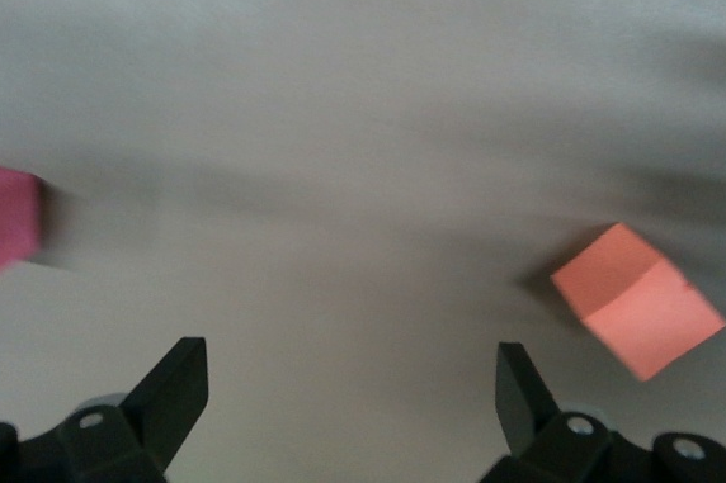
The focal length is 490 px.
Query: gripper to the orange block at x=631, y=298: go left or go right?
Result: right
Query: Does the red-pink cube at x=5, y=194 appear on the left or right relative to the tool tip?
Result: left
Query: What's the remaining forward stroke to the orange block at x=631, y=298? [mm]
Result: 122mm
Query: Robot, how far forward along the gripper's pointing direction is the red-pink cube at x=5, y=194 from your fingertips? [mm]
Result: 154mm
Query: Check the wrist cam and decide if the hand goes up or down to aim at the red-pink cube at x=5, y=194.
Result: up
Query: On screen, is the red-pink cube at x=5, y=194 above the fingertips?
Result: yes
